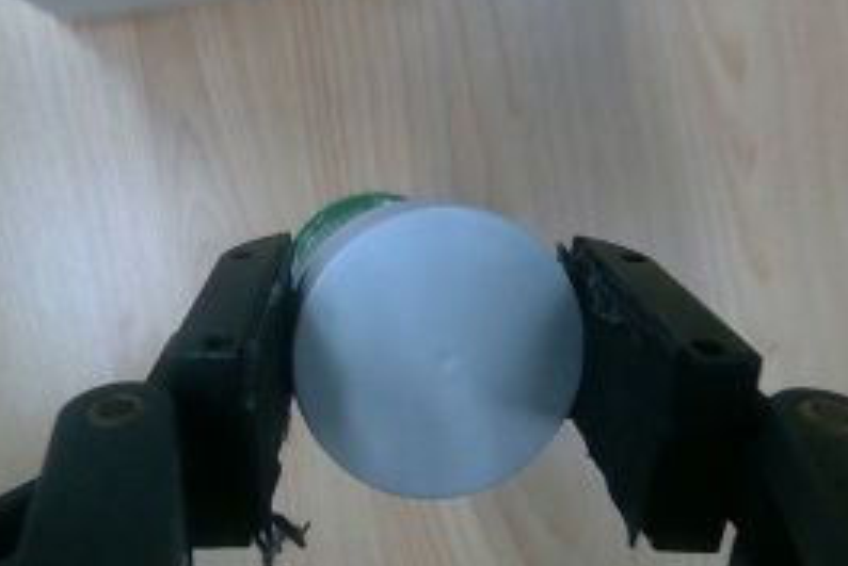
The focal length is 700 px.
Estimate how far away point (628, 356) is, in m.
0.081
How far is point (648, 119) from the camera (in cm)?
28.1
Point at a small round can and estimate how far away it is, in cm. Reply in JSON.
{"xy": [430, 350], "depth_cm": 8.9}
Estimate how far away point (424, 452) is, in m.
0.091
